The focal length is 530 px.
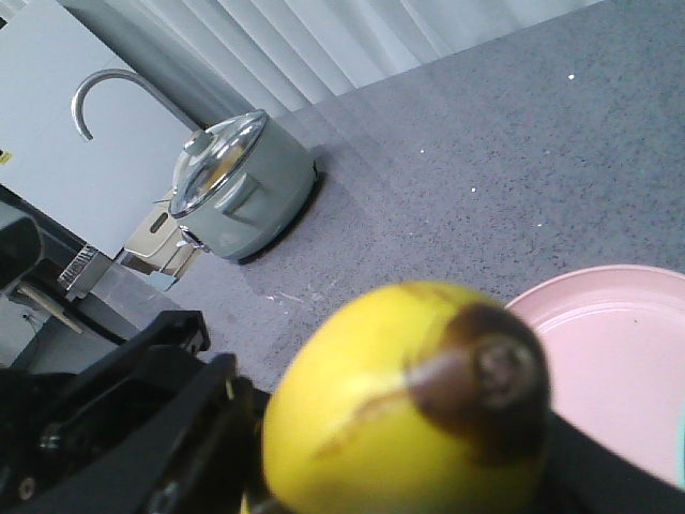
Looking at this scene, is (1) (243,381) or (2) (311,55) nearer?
(1) (243,381)

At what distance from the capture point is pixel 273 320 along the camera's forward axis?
70.8cm

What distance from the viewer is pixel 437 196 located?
62.8 centimetres

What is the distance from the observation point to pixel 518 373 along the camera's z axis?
68mm

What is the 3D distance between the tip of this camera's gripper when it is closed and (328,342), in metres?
0.039

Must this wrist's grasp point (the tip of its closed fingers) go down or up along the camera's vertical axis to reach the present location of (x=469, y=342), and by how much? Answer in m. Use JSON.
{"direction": "up", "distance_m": 0.019}

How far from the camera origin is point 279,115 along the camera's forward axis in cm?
138.9

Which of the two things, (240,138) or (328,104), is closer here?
(240,138)

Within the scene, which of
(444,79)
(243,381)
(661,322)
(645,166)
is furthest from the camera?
(444,79)

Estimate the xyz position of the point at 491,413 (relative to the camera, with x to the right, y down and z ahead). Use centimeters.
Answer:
(1.9, 2.1, 6.6)

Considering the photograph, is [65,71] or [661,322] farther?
[65,71]

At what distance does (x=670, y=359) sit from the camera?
1.059 feet

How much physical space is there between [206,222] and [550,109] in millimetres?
511

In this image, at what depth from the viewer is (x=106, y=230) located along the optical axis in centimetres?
168.1

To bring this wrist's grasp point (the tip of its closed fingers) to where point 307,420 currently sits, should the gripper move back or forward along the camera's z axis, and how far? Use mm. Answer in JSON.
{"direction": "back", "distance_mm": 41}

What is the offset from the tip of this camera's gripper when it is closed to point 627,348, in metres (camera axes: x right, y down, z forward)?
(0.185, 0.036, 0.230)

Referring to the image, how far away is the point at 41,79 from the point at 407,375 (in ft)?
5.813

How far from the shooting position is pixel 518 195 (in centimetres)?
52.7

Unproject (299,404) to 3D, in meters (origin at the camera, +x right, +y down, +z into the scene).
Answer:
(-0.006, 0.024, 0.078)

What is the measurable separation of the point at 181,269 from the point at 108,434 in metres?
0.998

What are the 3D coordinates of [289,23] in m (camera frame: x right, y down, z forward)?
(-0.096, -0.427, 1.021)

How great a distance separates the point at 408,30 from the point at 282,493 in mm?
891

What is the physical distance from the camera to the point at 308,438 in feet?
0.243

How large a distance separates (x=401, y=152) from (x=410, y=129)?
0.174 ft

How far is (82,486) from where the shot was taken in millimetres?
68

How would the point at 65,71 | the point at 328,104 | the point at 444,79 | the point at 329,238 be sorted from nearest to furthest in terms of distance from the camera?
1. the point at 329,238
2. the point at 444,79
3. the point at 328,104
4. the point at 65,71

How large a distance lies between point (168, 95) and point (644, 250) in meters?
1.560
